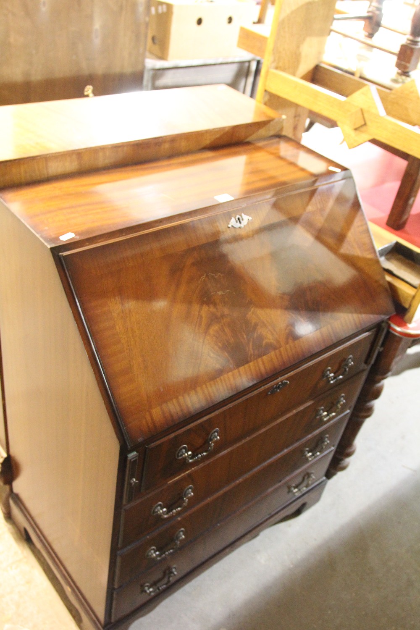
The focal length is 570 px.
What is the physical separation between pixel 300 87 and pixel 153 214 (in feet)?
2.17

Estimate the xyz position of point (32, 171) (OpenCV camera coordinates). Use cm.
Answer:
(-35, -28, 113)

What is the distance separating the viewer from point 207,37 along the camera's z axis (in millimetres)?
2059

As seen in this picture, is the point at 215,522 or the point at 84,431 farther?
the point at 215,522

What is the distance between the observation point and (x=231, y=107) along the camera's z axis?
4.96 ft

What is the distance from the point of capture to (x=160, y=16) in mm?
1995

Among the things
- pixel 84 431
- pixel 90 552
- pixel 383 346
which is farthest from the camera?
pixel 383 346

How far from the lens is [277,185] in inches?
51.3

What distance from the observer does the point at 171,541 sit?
137 cm

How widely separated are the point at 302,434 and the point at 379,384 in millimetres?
314

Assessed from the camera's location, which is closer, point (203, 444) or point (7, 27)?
point (203, 444)

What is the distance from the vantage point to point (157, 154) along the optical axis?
132 centimetres

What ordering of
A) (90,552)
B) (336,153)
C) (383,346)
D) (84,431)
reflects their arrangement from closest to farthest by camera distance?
(84,431)
(90,552)
(383,346)
(336,153)

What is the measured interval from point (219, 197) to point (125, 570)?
865mm

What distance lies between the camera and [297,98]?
59.9 inches

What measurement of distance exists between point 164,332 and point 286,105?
99cm

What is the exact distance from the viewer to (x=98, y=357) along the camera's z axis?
97cm

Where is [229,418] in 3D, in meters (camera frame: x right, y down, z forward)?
(0.04, 0.22, 1.20)

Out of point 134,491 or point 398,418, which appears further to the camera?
point 398,418

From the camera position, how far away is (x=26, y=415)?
1.38m

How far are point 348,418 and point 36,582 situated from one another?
3.47ft

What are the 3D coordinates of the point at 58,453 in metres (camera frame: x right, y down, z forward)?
(-0.35, 0.32, 1.30)

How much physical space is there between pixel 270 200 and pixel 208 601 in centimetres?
120
